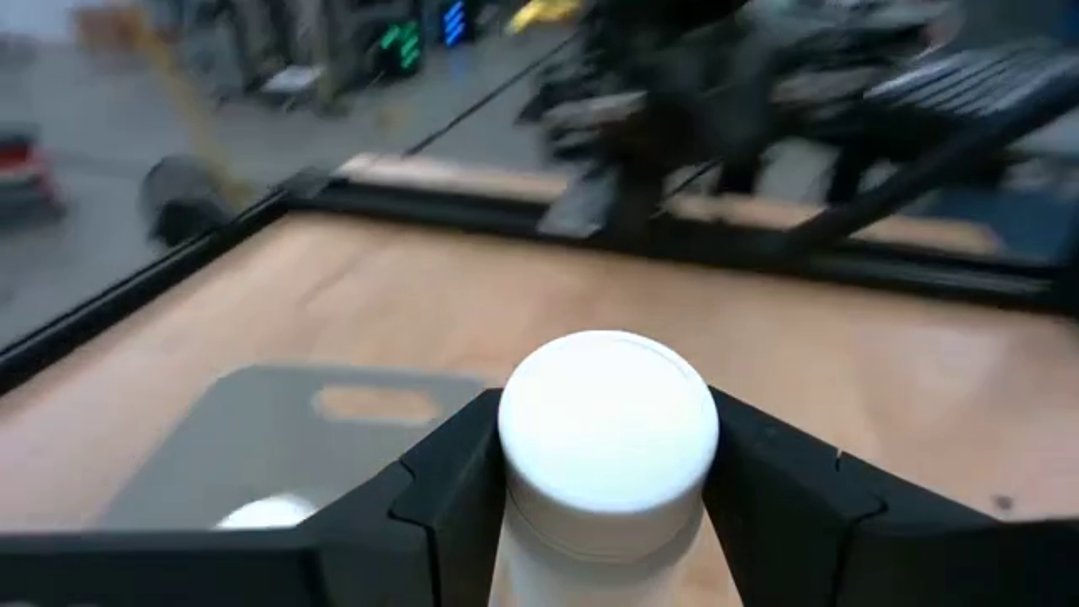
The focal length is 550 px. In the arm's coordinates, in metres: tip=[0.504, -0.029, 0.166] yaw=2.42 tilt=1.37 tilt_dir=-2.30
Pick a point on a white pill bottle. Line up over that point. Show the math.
White pill bottle: at (606, 440)
Where the gripper would land: (594, 404)
Error right in the image ≈ -0.001 m
Error up in the image ≈ -0.025 m
Image right, in the arm's axes = (cos(yaw), sin(yaw)) = (cos(2.42), sin(2.42)) = (-0.751, 0.661)
Image up, in the arm's axes = (-sin(yaw), cos(yaw)) = (-0.661, -0.751)
Move = error right * image right + error up * image up = -0.001 * (-0.751, 0.661) + (-0.025) * (-0.661, -0.751) = (0.017, 0.018) m
Target = tip + move = (0.504, -0.029) + (0.017, 0.018) = (0.521, -0.011) m
Length of the move = sqrt(0.017^2 + 0.018^2) = 0.025 m
Already lined up (within 0.02 m)? 0.025 >= 0.02, so no
